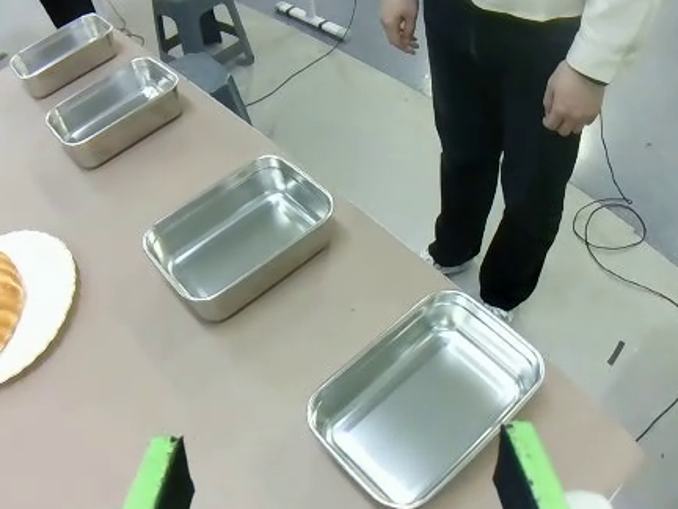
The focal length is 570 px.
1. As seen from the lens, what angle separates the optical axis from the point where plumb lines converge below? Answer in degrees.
38°.
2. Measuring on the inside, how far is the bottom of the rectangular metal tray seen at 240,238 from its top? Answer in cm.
4.9cm.
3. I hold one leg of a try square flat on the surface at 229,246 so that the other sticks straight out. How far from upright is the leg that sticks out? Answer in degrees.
1°.
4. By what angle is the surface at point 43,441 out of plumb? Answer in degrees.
90°.
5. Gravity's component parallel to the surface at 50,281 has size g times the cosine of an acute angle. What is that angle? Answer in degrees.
81°.
